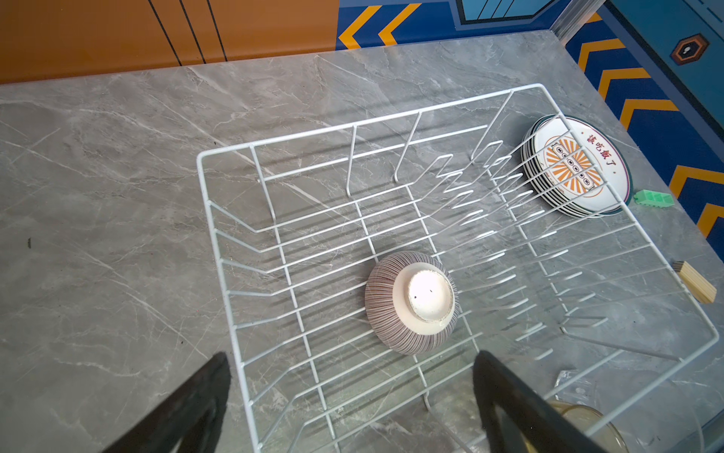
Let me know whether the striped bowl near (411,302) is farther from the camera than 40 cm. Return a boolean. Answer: false
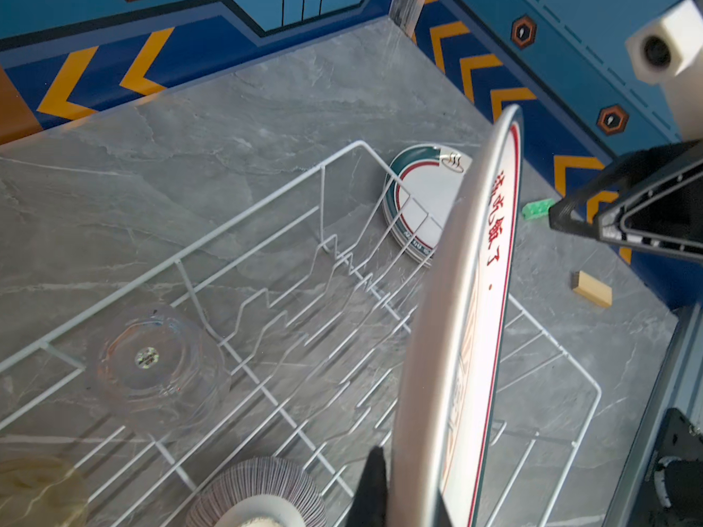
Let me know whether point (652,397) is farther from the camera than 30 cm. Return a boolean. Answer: true
